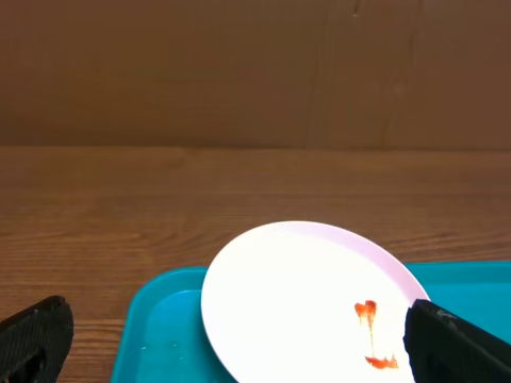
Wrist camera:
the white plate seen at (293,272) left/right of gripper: right
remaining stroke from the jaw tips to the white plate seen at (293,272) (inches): 7
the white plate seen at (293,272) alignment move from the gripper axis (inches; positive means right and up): (2, -5)
